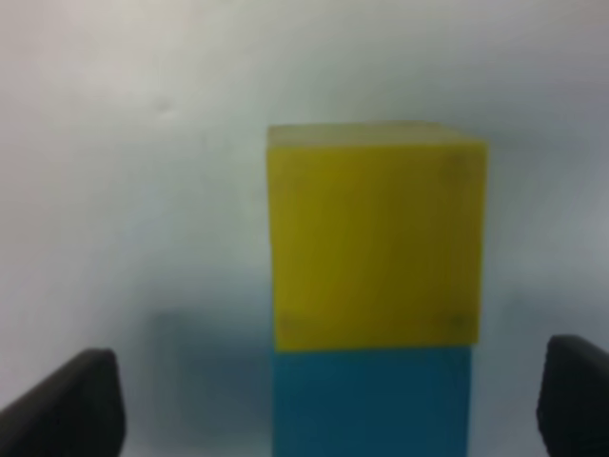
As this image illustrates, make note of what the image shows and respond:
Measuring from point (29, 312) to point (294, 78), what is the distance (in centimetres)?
8.9

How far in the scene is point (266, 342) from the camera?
15.8cm

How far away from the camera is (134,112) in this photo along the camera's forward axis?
5.46 inches

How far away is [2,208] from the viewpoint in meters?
0.14

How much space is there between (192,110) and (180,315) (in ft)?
0.17

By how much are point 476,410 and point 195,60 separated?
0.409 ft

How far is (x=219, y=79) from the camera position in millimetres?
138

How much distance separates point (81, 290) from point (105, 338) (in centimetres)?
1.4

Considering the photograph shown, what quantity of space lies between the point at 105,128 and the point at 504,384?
0.13 metres

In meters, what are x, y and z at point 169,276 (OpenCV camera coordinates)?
(-0.035, 0.012, 0.150)

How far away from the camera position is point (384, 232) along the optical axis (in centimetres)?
10.7

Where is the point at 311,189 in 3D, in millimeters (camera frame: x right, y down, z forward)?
(1, -7, 105)

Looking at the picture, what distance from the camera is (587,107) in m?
0.15

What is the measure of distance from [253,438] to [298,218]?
87 millimetres

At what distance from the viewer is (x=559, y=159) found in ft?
0.50

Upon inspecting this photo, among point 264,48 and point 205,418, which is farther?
point 205,418

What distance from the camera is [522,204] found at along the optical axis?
6.11 inches

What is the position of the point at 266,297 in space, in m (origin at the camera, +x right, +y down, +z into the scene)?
(-0.011, 0.018, 0.154)

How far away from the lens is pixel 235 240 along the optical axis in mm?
149
